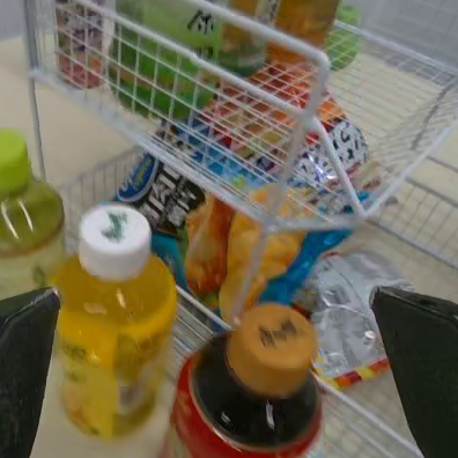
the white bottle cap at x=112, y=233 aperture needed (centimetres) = 3
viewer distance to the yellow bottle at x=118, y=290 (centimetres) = 20
